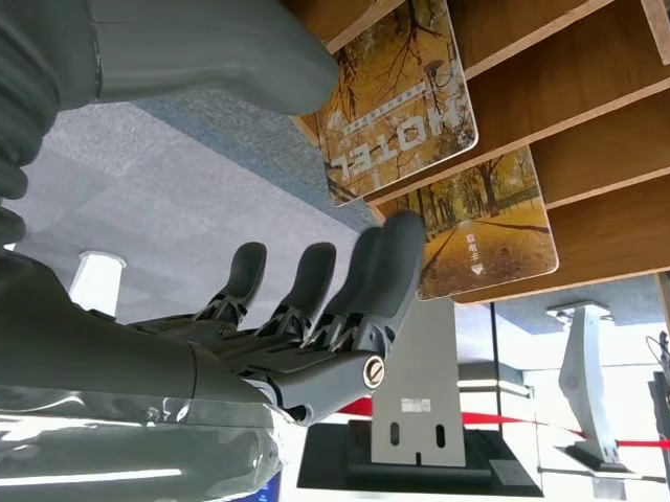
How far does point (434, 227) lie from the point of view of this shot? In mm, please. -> 169
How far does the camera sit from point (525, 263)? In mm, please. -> 147
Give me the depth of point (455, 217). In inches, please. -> 6
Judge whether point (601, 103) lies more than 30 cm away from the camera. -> No.
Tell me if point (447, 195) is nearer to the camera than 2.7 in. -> No.
